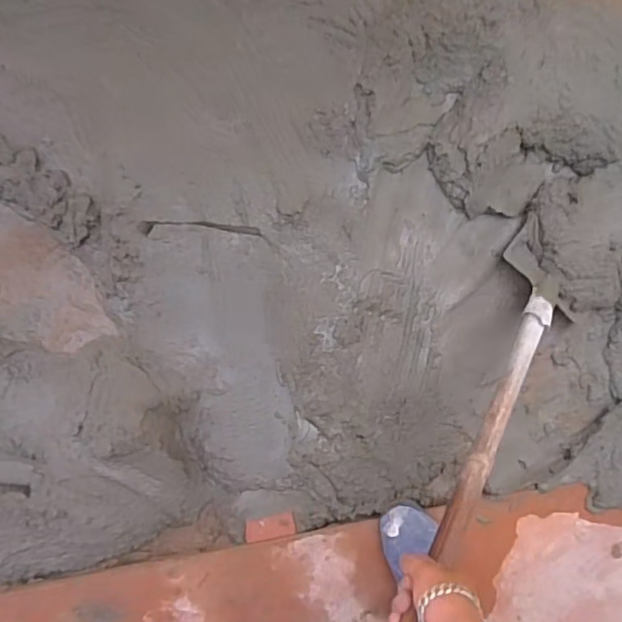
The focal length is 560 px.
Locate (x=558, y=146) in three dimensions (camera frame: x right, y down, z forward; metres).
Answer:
(0.446, -0.295, 0.978)

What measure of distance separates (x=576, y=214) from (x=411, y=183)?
290 mm

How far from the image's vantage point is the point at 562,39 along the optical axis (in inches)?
38.19

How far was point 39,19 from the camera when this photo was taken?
3.178ft

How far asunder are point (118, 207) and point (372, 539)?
686 mm

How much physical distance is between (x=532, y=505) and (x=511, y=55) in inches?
30.75

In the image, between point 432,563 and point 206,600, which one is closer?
point 432,563

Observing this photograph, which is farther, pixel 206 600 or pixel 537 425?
pixel 537 425

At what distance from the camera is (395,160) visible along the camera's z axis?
96.6 cm

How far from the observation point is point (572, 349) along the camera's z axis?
0.973m

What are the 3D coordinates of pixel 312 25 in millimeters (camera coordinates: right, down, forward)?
(5, -492, 986)

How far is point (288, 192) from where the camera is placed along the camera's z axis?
0.951 m

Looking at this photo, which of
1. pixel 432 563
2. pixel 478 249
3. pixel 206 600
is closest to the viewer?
pixel 432 563

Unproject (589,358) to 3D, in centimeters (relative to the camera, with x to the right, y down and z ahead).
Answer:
(52.0, 9.0, 99.4)

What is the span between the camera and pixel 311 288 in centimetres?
94.0

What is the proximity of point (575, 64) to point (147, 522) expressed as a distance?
105.9 cm

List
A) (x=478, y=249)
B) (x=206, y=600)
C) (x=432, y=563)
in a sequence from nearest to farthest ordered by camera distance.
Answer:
(x=432, y=563) < (x=206, y=600) < (x=478, y=249)

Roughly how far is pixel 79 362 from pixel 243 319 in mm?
269

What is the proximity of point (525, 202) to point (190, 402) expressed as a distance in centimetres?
67.6

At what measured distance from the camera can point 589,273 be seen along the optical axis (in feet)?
3.023

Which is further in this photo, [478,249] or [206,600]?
[478,249]

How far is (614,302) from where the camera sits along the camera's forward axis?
94.3 cm

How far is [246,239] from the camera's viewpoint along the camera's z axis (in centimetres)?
93.7
